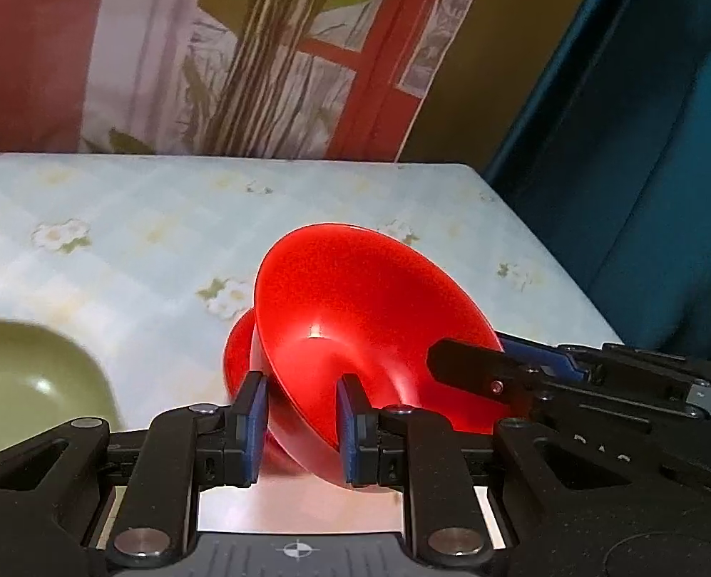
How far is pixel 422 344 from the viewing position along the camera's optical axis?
0.733ft

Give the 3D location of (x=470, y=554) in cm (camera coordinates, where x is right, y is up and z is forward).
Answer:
(1.5, -3.4, 6.1)

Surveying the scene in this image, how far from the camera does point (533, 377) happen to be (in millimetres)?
172

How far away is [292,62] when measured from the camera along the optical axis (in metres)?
0.524

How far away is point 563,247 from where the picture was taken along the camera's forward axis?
64.0cm

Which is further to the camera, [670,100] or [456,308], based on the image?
[670,100]

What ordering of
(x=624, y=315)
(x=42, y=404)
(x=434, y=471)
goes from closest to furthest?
(x=434, y=471) < (x=42, y=404) < (x=624, y=315)

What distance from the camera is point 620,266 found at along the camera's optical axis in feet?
1.837

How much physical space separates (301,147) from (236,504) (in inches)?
17.43

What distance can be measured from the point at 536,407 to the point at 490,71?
0.635 metres

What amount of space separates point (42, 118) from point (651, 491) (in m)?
0.568

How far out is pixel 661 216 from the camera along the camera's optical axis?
1.656ft

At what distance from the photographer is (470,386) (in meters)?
0.197

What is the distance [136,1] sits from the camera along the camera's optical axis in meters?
0.411

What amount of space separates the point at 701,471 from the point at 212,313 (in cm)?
31.5

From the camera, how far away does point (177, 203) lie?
433 millimetres

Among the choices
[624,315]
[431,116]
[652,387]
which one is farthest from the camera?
[431,116]

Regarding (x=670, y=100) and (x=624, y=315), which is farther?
(x=624, y=315)

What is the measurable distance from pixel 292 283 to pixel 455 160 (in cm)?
62.3

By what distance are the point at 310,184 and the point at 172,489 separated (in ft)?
1.579

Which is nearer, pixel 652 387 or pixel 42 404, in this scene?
pixel 652 387

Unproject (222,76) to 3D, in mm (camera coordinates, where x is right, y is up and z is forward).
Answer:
(-134, 218, 506)

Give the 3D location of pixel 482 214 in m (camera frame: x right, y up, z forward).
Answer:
(0.153, 0.087, 0.626)
